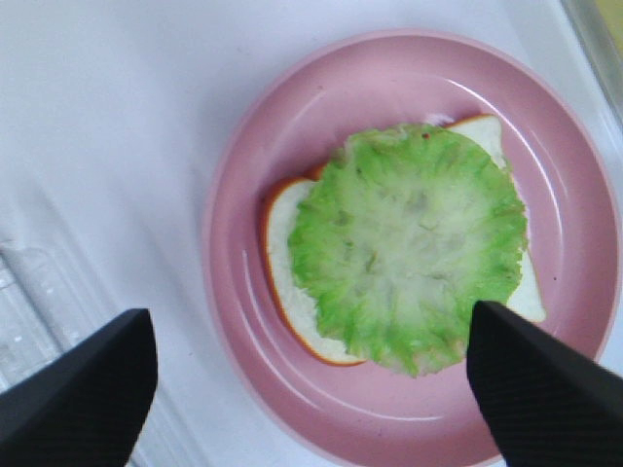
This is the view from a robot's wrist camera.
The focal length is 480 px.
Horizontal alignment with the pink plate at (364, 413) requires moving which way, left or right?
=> Right.
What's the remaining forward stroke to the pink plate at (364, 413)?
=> 8.9 cm.
